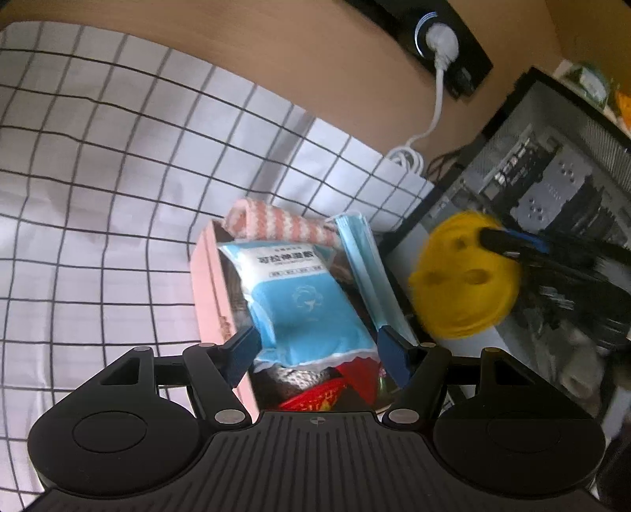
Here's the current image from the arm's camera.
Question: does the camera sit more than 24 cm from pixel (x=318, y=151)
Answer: Yes

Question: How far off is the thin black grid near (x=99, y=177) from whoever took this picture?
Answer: Around 20.2 cm

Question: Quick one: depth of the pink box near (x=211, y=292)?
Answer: Around 22.6 cm

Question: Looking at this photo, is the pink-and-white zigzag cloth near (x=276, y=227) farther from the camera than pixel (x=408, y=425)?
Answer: Yes

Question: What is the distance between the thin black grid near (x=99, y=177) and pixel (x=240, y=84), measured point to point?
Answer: Around 15.8 cm

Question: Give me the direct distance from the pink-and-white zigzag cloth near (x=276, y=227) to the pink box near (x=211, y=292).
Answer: Around 8.1 cm

